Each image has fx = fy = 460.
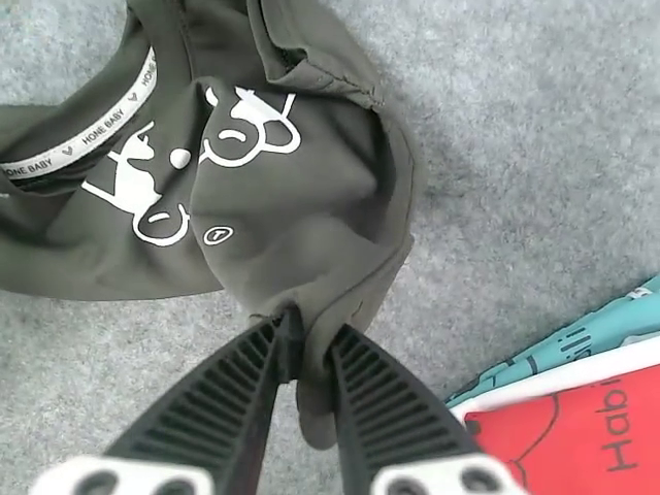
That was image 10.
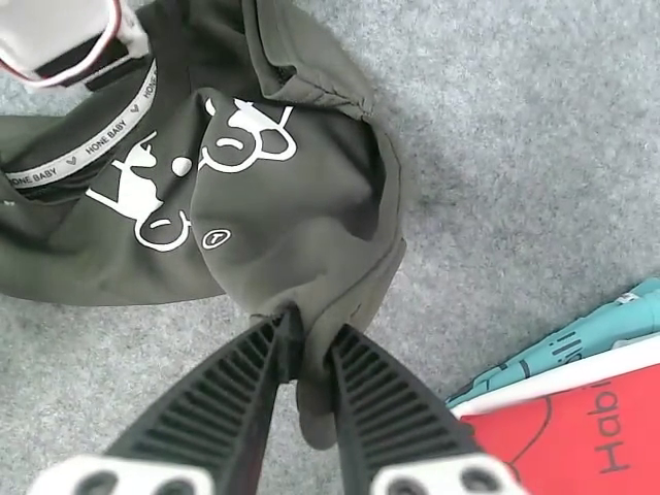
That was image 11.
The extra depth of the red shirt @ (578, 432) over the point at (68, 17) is 11cm.
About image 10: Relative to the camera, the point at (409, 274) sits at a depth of 28cm.
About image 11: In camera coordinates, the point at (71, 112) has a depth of 24cm.
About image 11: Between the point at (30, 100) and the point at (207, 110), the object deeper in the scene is the point at (30, 100).
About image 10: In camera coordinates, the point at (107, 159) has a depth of 23cm.
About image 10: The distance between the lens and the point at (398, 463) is 8cm.
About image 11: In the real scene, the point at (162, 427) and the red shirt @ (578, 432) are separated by 26cm, point to point.
